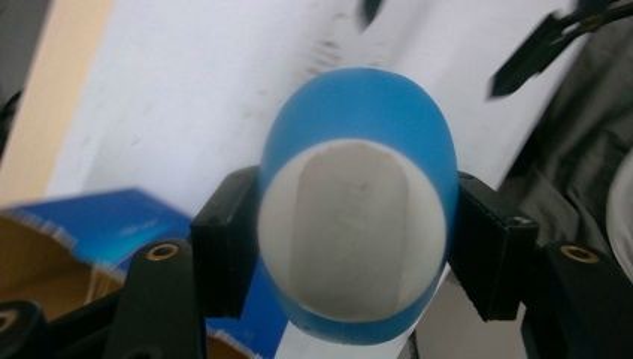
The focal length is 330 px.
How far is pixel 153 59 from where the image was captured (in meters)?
0.390

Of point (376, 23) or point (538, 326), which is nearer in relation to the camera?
point (538, 326)

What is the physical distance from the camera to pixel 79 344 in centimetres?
6.3

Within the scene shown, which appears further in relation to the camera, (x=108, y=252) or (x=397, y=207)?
(x=108, y=252)

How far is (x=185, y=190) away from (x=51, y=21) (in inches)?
11.33

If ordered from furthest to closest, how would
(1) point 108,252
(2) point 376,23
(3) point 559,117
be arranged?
(3) point 559,117, (2) point 376,23, (1) point 108,252

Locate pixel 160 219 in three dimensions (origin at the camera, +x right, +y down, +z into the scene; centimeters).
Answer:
(-17.6, 4.4, 36.4)

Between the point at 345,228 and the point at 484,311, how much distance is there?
43 mm

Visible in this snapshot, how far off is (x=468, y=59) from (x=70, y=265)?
49.5 cm

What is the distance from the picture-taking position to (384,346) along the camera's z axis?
393mm

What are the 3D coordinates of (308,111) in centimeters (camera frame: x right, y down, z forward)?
(-0.2, -1.8, 8.7)

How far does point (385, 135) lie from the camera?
0.074m

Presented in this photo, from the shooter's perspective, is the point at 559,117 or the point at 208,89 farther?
the point at 559,117

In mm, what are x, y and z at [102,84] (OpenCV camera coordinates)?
(-268, -119, 401)

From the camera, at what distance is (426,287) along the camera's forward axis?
7.5 cm

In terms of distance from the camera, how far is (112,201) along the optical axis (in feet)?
1.154

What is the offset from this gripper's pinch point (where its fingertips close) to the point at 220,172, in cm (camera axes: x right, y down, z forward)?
(-12.7, -1.6, 28.2)

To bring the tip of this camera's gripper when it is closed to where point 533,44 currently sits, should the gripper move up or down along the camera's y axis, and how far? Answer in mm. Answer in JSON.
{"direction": "up", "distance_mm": 71}

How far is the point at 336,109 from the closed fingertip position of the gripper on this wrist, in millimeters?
40

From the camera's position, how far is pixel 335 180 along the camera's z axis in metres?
0.071

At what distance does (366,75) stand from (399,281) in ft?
0.189

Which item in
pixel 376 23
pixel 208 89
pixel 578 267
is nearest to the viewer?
pixel 578 267

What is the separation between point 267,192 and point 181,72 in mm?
370

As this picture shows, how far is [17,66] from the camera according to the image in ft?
3.846

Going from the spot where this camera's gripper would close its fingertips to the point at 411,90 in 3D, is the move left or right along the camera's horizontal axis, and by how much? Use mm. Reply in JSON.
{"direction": "right", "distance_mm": 17}

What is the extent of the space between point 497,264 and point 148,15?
0.449 metres

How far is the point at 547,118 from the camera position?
0.476 meters
